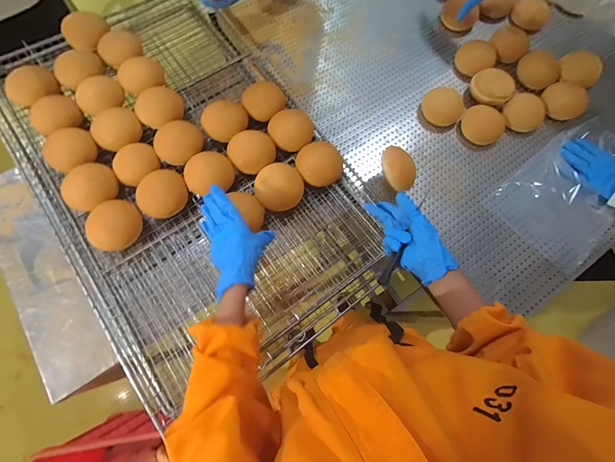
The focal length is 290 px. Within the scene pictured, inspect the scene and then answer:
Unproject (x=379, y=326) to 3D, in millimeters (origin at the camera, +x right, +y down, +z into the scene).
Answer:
(138, 183, 547)

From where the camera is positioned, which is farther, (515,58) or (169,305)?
(515,58)

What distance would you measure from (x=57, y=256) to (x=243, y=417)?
53.2 cm

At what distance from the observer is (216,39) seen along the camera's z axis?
0.746 metres

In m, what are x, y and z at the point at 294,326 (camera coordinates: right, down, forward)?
(-0.025, 0.186, 0.558)

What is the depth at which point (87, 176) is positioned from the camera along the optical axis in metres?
0.558

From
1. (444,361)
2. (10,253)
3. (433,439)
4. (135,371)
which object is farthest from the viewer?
(10,253)

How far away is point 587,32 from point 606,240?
568 millimetres

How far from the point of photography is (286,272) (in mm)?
583

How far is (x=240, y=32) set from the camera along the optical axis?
30.22 inches

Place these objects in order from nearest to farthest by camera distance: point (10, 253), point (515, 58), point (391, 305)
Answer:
point (10, 253), point (515, 58), point (391, 305)

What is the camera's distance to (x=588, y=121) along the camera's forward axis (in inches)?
27.36

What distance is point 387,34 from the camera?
0.822m

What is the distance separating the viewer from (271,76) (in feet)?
2.413

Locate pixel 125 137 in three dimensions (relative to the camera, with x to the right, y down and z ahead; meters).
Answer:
(-0.388, -0.199, 0.611)

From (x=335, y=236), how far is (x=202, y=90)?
0.480m

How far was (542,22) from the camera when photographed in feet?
2.695

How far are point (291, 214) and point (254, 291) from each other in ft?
0.576

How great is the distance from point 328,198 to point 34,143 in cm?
65.4

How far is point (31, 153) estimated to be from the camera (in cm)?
62.0

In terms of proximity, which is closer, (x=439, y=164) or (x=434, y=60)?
(x=439, y=164)

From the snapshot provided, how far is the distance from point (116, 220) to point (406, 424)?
57.6 cm

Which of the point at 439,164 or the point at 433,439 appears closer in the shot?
the point at 433,439
